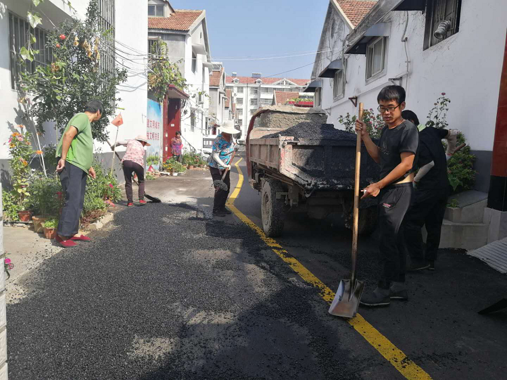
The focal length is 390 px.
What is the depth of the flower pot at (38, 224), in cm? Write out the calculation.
Edge pixels: (39, 215), (39, 233)
Real size ≈ 26.4 cm
Size in pixels = 233 - 215 = 18 px
Depth = focal length × real size / size in pixels = 390 × 26.4 / 18 = 572.0 cm
